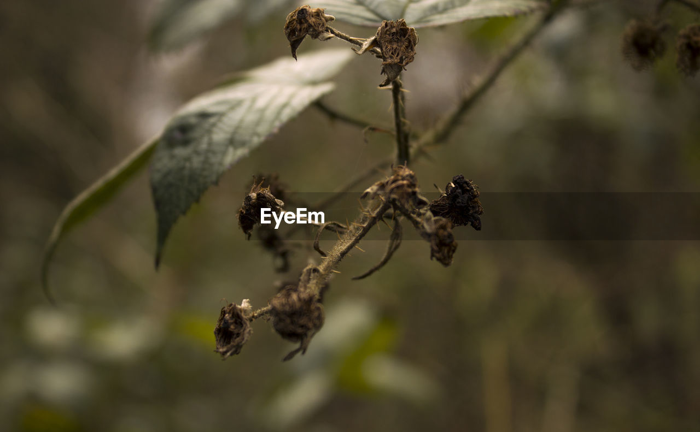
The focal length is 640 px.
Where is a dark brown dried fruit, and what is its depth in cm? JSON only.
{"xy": [296, 316], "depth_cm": 11.0}
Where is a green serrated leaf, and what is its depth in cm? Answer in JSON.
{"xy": [232, 127], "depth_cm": 15.7}
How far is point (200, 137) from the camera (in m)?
0.16
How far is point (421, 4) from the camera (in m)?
0.15
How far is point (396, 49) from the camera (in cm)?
11.8
